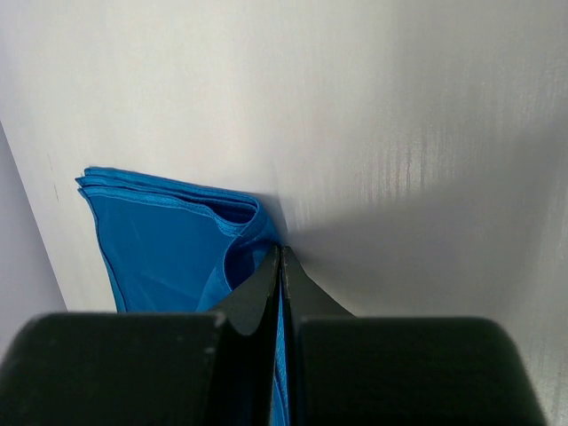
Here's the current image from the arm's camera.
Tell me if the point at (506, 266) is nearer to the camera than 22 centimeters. yes
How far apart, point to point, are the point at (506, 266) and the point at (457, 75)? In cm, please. about 5.0 centimeters
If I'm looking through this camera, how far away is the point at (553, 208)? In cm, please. about 7.8 centimeters
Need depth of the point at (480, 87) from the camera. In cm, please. about 8.1 centimeters
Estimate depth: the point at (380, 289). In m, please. about 0.119 meters
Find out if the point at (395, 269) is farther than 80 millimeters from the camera yes
